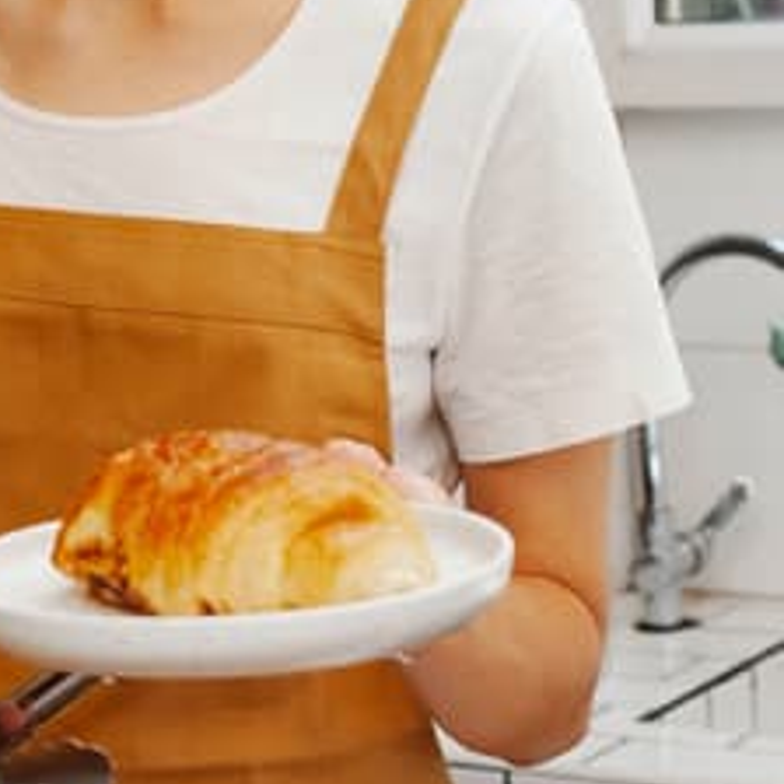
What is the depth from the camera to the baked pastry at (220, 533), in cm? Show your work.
Edges: (56, 531), (423, 531)
Actual size across the view ≈ 12.3 cm
Size in pixels = 423 − 56 = 367 px
Focal length ≈ 3170 px
Depth = focal length × actual size / size in pixels = 3170 × 12.3 / 367 = 106.2 cm
